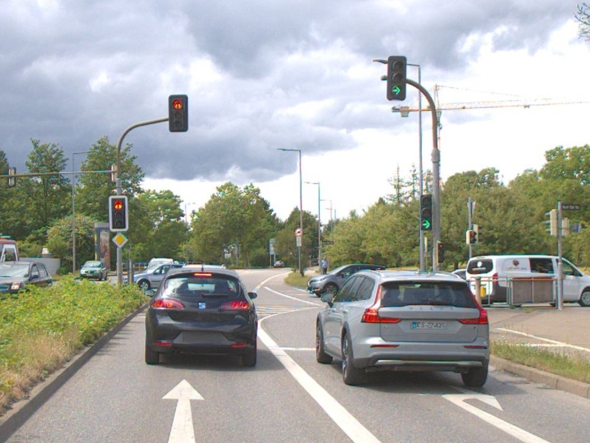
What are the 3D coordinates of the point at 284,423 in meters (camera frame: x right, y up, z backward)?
(-0.10, -1.91, -9.80)

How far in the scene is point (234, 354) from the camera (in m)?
14.5

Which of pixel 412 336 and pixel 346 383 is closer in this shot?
pixel 412 336

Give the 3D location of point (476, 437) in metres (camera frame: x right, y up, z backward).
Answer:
(1.68, -1.92, -9.34)

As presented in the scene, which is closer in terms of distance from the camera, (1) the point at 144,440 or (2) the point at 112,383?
(1) the point at 144,440

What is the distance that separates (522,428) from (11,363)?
18.5 ft

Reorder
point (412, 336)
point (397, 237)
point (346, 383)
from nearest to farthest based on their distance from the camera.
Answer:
point (412, 336), point (346, 383), point (397, 237)

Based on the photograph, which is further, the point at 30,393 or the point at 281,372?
the point at 281,372

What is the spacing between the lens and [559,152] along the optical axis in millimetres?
82411

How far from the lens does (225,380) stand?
44.9ft

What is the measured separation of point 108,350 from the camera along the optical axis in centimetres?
1746

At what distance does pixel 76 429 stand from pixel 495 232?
52.7m

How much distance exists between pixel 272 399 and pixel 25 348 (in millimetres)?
3776

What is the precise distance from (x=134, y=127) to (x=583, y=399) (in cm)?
2299

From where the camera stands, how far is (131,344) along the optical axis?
1898cm

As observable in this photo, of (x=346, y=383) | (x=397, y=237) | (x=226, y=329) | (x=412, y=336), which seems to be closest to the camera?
(x=412, y=336)

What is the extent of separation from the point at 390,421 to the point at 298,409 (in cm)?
113

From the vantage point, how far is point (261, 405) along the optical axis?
1105 cm

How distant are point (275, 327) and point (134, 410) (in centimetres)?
1497

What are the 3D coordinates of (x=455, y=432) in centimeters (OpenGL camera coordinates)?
(154, -195, -966)

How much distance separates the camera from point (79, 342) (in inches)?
614

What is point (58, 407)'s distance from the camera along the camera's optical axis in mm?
10462

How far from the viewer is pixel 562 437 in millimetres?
9426
